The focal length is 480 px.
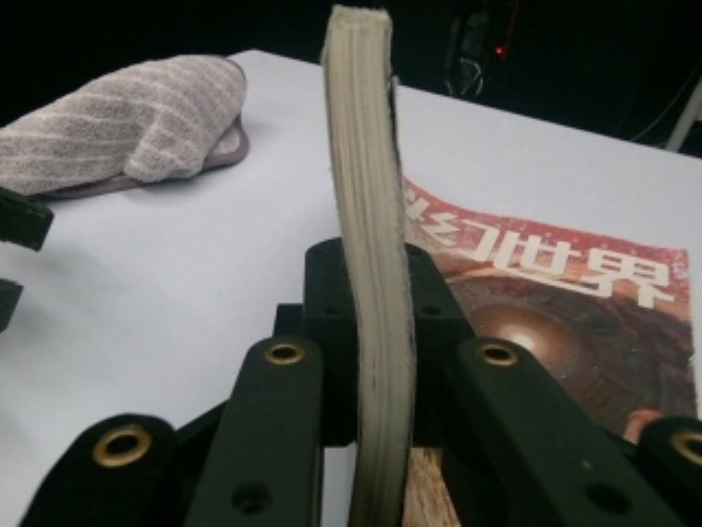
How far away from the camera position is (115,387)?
7.61 inches

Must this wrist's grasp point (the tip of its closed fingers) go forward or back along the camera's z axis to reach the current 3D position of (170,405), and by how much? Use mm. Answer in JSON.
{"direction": "forward", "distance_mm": 75}

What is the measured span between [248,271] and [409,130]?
0.22m

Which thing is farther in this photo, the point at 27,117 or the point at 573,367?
the point at 27,117

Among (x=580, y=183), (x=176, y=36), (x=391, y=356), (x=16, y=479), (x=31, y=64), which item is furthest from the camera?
(x=176, y=36)

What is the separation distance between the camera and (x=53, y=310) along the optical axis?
22.6cm

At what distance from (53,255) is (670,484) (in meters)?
0.29

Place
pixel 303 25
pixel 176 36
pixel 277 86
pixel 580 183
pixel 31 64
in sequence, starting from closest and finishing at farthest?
pixel 580 183
pixel 277 86
pixel 31 64
pixel 176 36
pixel 303 25

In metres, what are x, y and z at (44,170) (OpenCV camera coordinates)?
(-0.194, -0.059, 0.289)

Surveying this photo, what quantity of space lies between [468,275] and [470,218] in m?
0.06

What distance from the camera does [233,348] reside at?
21.3cm

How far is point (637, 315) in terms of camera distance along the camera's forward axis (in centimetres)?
22.9

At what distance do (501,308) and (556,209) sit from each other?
11.8 centimetres

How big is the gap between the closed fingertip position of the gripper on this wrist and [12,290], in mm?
131

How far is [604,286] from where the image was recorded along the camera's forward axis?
247 mm

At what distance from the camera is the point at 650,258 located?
0.903ft

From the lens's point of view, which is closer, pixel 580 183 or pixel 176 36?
pixel 580 183

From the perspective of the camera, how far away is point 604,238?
28.4cm

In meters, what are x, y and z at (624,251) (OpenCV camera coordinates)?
(0.154, -0.007, 0.277)

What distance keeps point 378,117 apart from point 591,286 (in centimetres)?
21.9

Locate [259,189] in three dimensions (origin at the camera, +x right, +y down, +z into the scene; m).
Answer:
(-0.062, -0.050, 0.323)

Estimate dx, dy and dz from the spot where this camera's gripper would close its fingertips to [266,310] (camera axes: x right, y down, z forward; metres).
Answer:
(-0.044, 0.017, 0.120)

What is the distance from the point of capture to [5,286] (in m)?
0.16

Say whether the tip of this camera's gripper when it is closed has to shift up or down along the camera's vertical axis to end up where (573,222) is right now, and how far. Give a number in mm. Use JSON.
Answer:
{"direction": "up", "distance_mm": 31}

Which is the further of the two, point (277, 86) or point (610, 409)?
point (277, 86)

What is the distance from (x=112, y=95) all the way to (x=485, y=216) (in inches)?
9.81

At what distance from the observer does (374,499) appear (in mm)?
71
